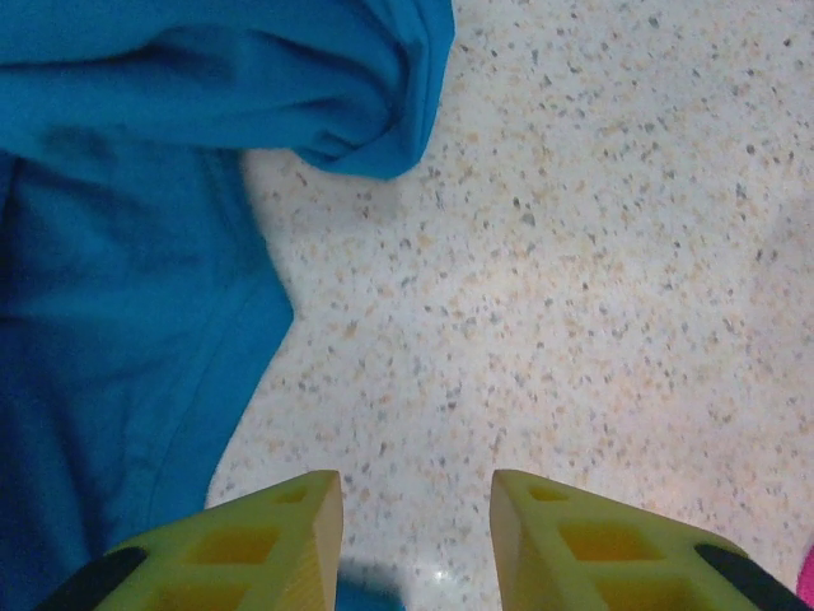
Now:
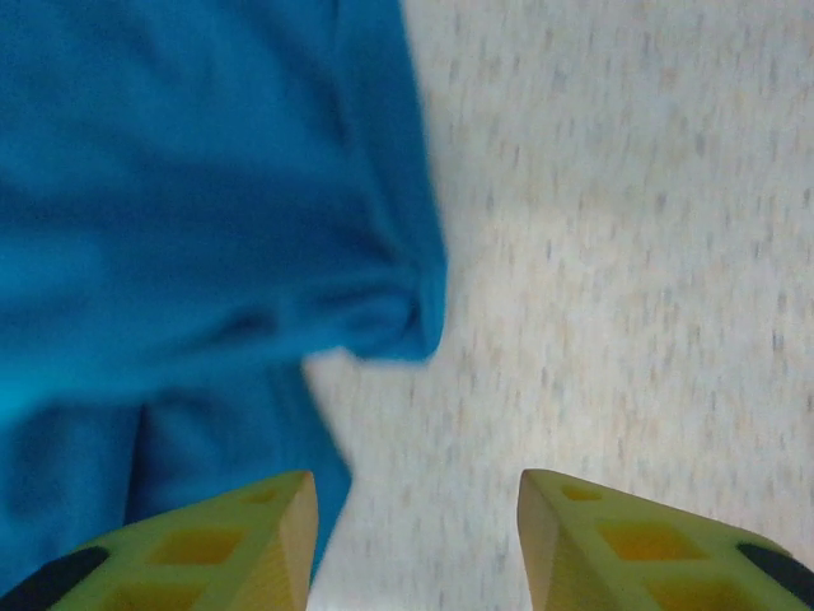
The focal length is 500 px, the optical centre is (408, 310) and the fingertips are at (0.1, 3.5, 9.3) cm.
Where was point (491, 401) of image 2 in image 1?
[456, 227]
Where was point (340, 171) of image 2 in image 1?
out of view
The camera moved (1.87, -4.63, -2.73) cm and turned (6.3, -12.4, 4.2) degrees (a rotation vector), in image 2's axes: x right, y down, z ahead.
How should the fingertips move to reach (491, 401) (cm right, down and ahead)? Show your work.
Same point in image 1: (456, 227)
Lens distortion: small
Corrected for the turn = (456, 227) rotated by (-6.3, 12.4, -4.2) degrees = (563, 273)
Shift in y = 273 - 401 = -128 px
Pixels from centre = 273 - 310 = -37 px
Depth = (focal length * move down - pixels from centre * move ahead) / shift = (500 * (-4.63) - (-37) * (-2.73)) / (-128) = (-2315 - 101.01) / (-128) = -2416.01 / (-128) = 18.9 cm
Right of the camera = (x - centre x) * depth / focal length = (491 - 408) * 18.9 / 500 = 3.1 cm
Down from the camera = (y - centre y) * depth / focal length = (401 - 310) * 18.9 / 500 = 3.4 cm
From the fingertips = (right, down, depth) - fingertips = (3.1, 3.4, 18.9) - (0.1, 3.5, 9.3) = (3.0, -0.1, 9.6) cm
Would the fingertips close on that exact spot? no
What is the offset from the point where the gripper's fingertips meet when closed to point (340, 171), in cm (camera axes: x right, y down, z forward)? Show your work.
Same point in image 1: out of view, so can't triangulate
Depth by eye ≈ 17.7 cm
Right of the camera = (x - centre x) * depth / focal length = (340 - 408) * 17.7 / 500 = -2.4 cm
Down from the camera = (y - centre y) * depth / focal length = (171 - 310) * 17.7 / 500 = -4.9 cm
From the fingertips = (right, down, depth) - fingertips = (-2.4, -4.9, 17.7) - (0.1, 3.5, 9.3) = (-2.5, -8.4, 8.4) cm
Would the fingertips close on that exact spot? no
